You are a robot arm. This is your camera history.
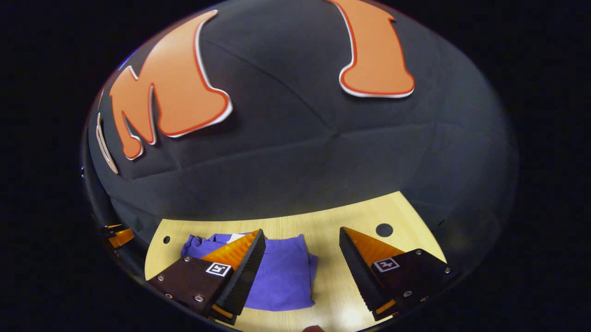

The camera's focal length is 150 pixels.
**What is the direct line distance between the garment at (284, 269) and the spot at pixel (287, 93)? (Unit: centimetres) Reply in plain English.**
approx 41.8 cm

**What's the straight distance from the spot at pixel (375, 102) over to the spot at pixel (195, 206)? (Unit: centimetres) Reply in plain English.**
I get 54.9 cm.

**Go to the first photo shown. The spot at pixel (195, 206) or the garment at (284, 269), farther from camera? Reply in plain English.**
My answer is the spot at pixel (195, 206).

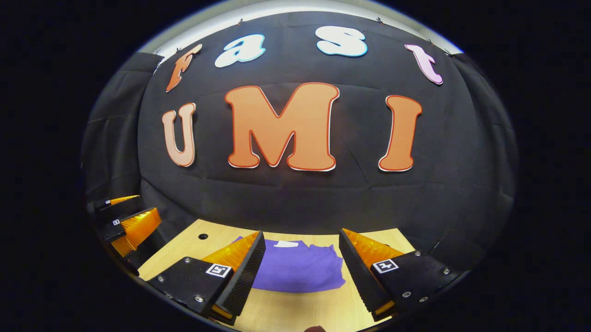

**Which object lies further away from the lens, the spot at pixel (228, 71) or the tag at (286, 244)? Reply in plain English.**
It's the tag at (286, 244).

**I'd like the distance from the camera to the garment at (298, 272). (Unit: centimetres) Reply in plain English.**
It's 39.9 cm away.

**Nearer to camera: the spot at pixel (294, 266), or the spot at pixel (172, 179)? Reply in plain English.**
the spot at pixel (294, 266)

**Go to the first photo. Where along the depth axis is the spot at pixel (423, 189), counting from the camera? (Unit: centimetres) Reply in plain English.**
Approximately 41.7 cm.

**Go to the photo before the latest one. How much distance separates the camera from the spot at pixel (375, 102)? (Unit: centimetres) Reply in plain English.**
It's roughly 20.1 cm from the lens.

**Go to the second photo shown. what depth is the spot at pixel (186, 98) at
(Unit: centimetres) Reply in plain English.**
About 39.5 cm.

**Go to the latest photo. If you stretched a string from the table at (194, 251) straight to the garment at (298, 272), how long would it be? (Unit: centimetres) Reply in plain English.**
About 44.8 cm apart.

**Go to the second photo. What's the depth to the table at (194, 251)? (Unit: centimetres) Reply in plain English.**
The camera is 43.2 cm from the table at (194, 251).

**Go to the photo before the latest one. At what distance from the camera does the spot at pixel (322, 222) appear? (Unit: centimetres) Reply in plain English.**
About 42.8 cm.

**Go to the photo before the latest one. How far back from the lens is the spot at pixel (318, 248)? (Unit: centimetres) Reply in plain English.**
Depth: 34.6 cm.

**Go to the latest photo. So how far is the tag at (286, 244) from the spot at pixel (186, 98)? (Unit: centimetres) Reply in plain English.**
About 80.1 cm, straight-line.

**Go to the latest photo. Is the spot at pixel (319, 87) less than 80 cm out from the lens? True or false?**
true

